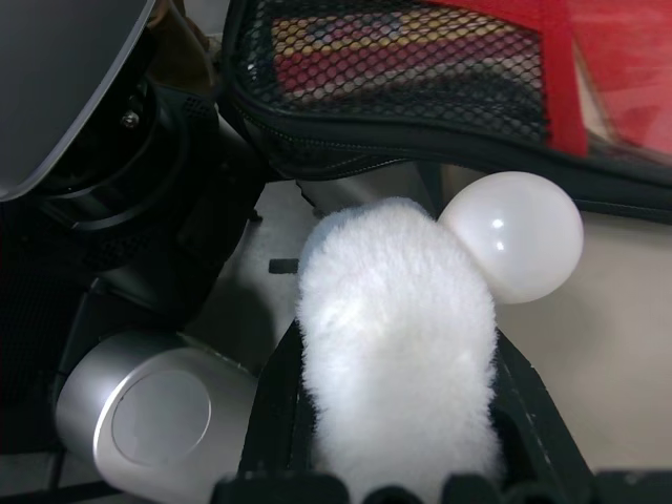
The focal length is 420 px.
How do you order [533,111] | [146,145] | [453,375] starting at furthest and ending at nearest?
[146,145] → [533,111] → [453,375]

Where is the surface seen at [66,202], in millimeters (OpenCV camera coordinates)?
(-120, -23, 182)

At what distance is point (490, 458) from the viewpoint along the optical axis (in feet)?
0.203

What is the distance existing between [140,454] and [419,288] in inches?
8.25

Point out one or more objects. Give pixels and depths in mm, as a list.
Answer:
- white fuzzy charm (400, 335): 65 mm

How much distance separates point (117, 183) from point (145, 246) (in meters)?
0.039

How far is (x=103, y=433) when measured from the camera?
0.204 meters

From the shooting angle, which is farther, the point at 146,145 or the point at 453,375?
the point at 146,145

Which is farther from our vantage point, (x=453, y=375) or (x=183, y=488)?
(x=183, y=488)

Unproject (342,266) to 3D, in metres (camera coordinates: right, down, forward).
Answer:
(0.002, 0.002, 0.071)

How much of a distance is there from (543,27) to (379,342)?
0.159 metres

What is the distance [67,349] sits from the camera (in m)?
0.215

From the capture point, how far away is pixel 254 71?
0.529 ft

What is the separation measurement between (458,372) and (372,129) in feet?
0.345

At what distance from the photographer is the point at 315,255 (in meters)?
0.075

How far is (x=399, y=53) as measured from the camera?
157mm

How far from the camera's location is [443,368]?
64 millimetres

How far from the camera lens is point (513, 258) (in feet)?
0.265
